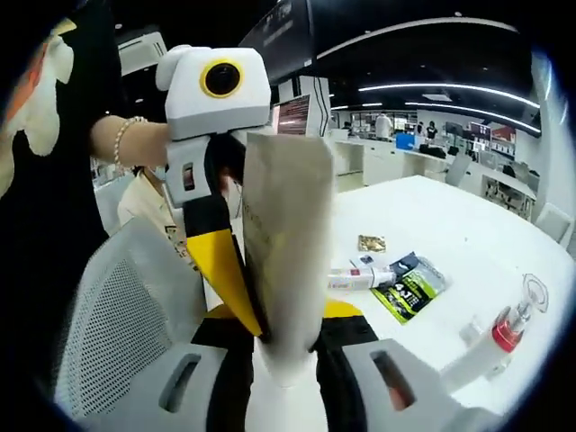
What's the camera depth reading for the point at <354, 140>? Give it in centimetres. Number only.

332.2

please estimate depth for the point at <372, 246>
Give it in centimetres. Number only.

38.5

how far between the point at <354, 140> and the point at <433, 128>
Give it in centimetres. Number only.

326.4

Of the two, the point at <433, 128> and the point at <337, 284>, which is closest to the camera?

point at <337, 284>

